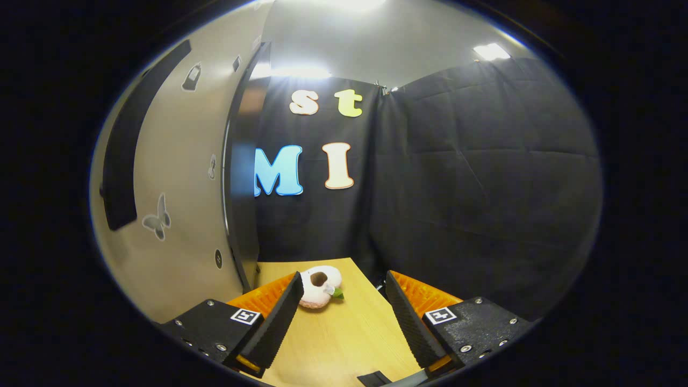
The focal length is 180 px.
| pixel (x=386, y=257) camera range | 36 inches |
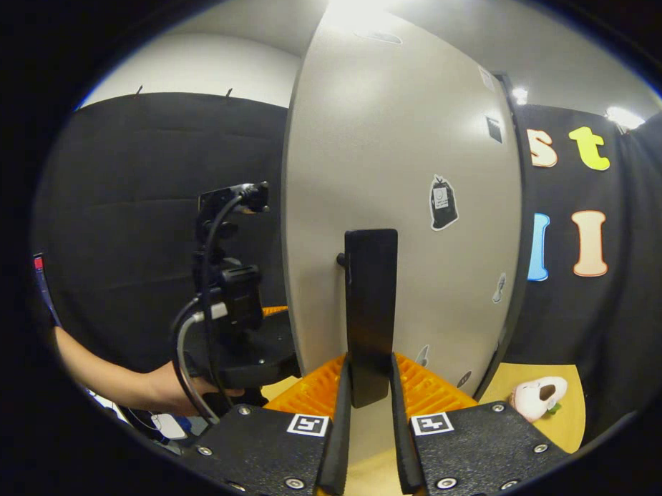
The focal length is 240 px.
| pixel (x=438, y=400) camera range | 3 inches |
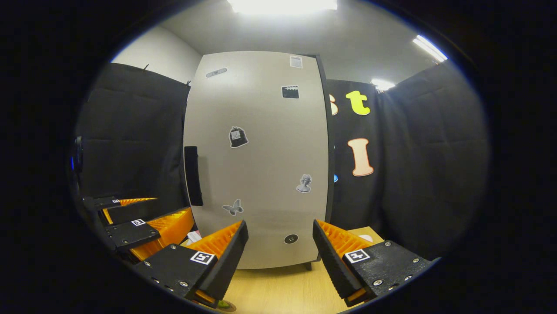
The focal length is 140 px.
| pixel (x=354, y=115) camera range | 37 inches |
